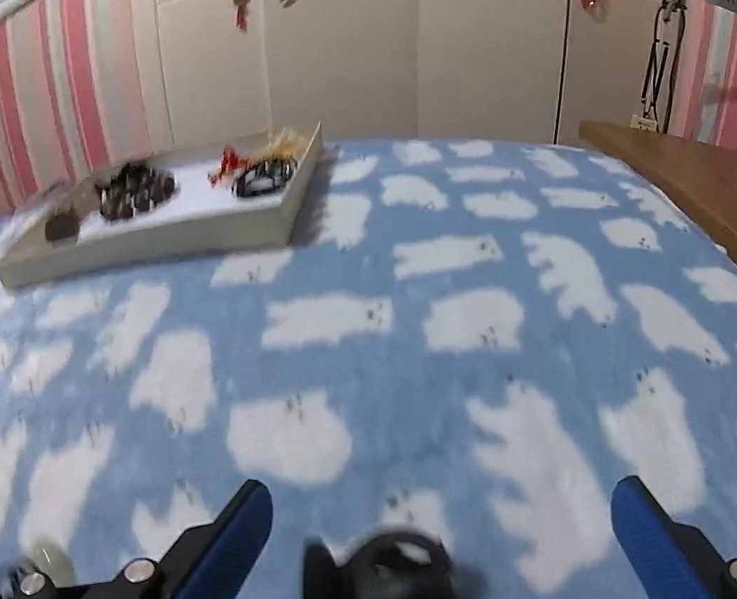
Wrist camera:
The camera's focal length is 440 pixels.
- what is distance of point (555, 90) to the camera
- About 1045 mm
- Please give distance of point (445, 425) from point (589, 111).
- About 1234 mm
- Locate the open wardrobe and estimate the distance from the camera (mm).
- No open wardrobe in view, so I can't say.
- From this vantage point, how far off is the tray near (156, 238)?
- About 311 mm
